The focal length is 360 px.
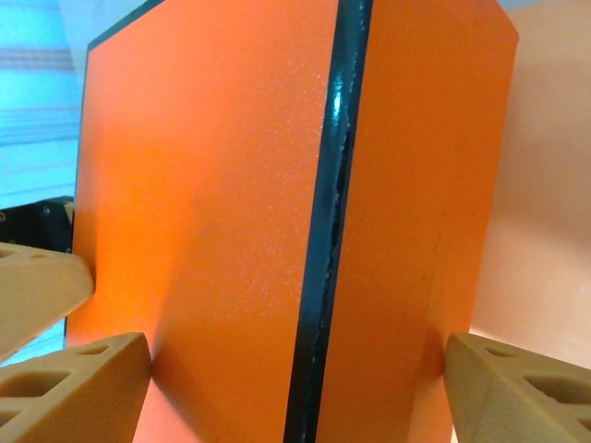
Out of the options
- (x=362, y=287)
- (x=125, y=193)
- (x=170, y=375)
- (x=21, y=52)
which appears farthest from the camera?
(x=21, y=52)

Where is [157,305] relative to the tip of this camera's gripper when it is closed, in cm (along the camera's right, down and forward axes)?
(-3.6, -1.1, 0.1)

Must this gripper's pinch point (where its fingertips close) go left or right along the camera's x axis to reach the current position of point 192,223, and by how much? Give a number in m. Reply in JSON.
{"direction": "left", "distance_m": 0.024}

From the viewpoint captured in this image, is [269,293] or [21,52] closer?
[269,293]

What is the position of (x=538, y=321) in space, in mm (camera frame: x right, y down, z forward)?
(86, 36, 126)

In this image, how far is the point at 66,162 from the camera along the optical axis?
1.889ft

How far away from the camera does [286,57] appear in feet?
0.210

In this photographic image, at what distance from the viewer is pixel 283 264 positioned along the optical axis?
0.063m

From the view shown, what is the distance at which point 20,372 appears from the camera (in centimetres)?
7.1

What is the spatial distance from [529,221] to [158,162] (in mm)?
118

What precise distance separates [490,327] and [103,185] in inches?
6.10

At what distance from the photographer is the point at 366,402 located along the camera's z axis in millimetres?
67

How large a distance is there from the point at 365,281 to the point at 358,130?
0.025 metres

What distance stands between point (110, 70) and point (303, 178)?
111mm

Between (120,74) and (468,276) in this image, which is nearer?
(468,276)

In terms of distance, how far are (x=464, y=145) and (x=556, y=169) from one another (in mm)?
52

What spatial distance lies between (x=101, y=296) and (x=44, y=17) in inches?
23.34

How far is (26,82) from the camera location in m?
0.527

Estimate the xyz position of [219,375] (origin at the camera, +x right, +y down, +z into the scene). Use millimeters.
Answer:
(-15, 32, 74)

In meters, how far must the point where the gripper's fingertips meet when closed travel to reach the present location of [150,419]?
0.042

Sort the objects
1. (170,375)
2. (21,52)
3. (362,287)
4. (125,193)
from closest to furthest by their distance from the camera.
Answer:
(362,287), (170,375), (125,193), (21,52)

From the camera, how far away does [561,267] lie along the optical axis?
0.381 feet

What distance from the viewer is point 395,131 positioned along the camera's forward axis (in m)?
0.061

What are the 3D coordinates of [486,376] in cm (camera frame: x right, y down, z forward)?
(4.0, 3.2, 7.4)

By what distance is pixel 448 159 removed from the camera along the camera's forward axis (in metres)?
0.076

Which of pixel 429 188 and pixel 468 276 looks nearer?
pixel 429 188

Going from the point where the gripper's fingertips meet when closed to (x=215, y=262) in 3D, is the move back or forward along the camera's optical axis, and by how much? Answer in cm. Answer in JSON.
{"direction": "back", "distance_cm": 1.7}
